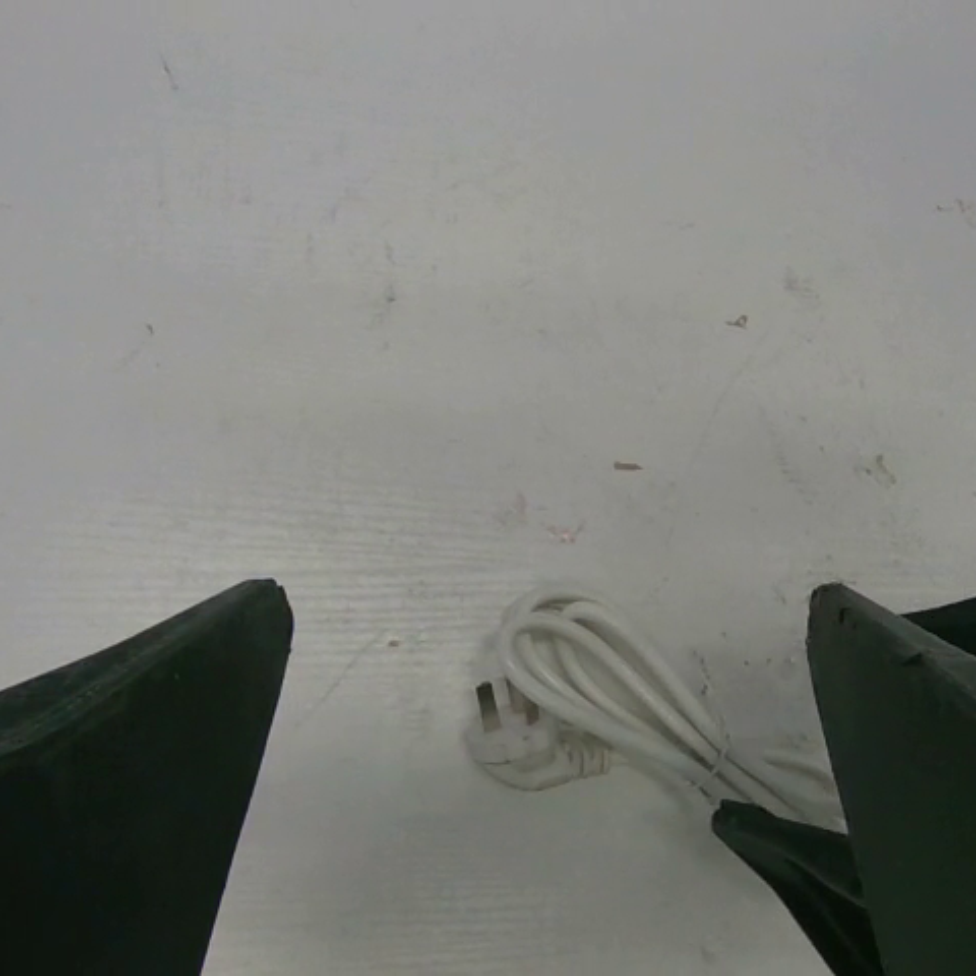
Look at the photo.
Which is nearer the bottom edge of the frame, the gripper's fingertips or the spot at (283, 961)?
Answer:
the spot at (283, 961)
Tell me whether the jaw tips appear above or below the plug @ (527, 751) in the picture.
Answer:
above
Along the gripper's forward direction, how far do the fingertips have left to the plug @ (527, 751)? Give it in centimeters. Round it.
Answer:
6 cm
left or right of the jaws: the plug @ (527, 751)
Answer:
left
